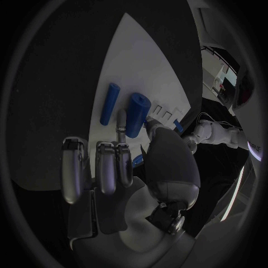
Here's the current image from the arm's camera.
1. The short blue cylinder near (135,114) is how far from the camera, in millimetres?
Roughly 106mm
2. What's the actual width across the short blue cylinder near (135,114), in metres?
Roughly 0.030m
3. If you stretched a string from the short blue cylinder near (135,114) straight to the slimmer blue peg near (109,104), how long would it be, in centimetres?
Roughly 3.9cm
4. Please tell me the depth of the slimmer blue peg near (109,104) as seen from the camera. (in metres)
Roughly 0.087m
